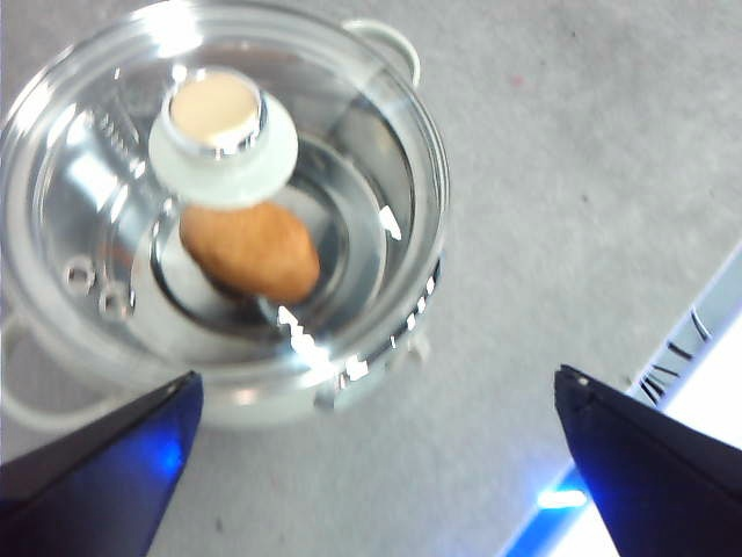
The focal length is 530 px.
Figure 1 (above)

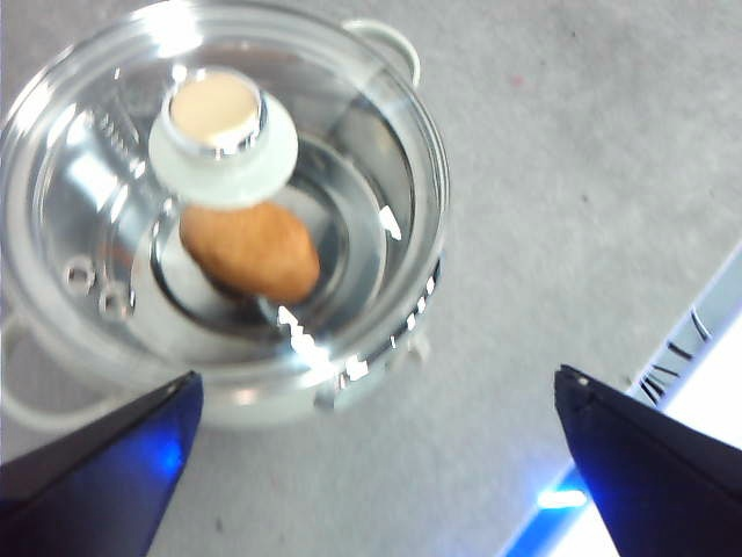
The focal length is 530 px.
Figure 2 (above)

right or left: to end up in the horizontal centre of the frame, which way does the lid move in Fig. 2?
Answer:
right
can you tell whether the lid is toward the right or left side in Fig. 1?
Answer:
left
